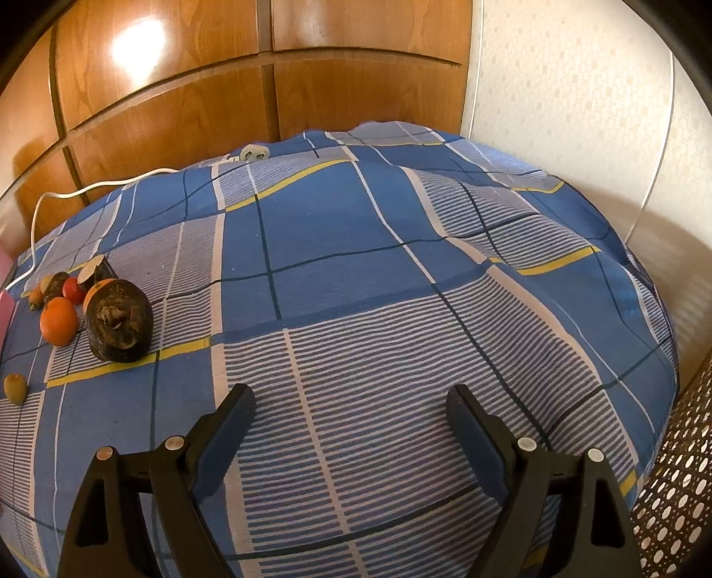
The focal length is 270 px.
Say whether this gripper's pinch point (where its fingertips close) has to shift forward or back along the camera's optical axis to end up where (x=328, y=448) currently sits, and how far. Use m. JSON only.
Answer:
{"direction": "back", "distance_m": 0.032}

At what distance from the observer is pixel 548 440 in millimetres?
80

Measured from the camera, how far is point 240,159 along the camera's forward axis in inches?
11.06

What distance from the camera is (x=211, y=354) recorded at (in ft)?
0.416

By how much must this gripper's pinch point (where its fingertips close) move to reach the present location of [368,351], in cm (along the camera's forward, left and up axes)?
(0.1, -0.8, 1.7)

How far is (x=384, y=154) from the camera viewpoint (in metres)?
0.311

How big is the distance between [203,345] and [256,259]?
0.071 meters

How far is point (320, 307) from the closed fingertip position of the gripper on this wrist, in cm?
4.6

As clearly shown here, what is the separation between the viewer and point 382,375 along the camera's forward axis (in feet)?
0.398

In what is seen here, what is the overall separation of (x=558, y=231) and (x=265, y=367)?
0.767ft

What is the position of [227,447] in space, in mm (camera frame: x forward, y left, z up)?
(77, 41, -46)

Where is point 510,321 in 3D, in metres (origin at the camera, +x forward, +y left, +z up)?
(0.129, -0.086, -0.006)

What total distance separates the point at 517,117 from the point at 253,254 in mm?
485

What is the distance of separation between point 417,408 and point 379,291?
7.2 cm

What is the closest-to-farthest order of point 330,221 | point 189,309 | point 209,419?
point 209,419
point 189,309
point 330,221

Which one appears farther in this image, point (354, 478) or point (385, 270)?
point (385, 270)

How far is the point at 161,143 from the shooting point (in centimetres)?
29.9

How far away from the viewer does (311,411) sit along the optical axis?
0.108 meters

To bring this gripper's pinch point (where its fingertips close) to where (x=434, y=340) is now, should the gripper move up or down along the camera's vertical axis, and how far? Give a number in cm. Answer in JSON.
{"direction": "up", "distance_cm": 2.1}

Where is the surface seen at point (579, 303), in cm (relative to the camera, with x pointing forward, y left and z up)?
(14.4, -16.4, 0.5)

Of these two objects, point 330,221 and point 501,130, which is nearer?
point 330,221

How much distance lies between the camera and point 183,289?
159mm

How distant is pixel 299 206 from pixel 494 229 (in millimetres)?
162

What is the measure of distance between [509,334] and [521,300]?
0.070 feet

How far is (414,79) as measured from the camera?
353mm

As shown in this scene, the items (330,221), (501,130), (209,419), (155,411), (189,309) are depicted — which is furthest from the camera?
(501,130)
